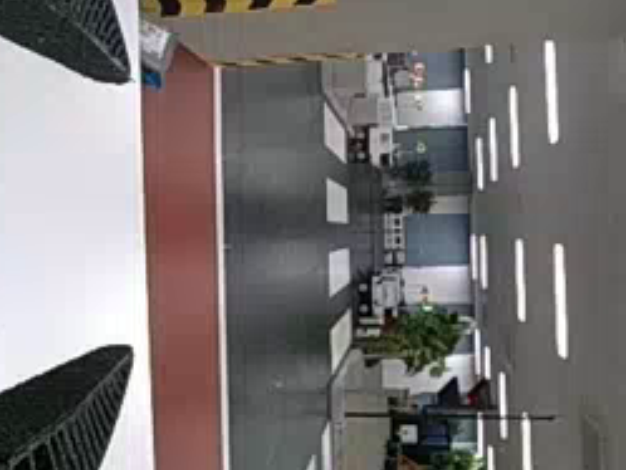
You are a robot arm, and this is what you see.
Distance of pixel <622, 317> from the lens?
I'd estimate 425 cm.

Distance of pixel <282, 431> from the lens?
I'd estimate 440 cm.

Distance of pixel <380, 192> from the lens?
I'd estimate 1009 cm.

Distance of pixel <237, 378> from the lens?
I'd estimate 347 cm.

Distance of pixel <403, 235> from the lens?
I'd estimate 962 cm.

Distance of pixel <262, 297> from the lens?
I'd estimate 399 cm.

